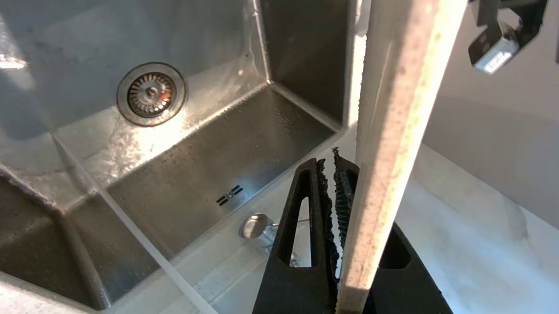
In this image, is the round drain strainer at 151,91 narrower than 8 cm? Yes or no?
no

